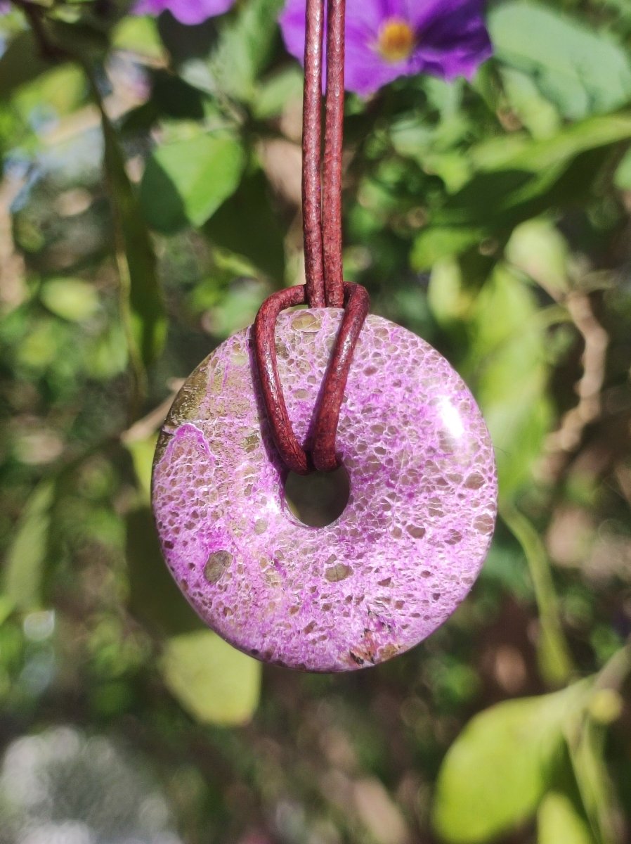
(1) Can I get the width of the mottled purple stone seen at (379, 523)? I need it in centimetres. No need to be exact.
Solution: Just about 4 centimetres.
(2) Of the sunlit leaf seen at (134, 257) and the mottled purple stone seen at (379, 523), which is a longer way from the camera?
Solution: The sunlit leaf is further.
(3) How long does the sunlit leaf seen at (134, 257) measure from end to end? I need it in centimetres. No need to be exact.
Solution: Approximately 4 centimetres.
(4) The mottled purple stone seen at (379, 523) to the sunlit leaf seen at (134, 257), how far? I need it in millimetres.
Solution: The distance is about 55 millimetres.
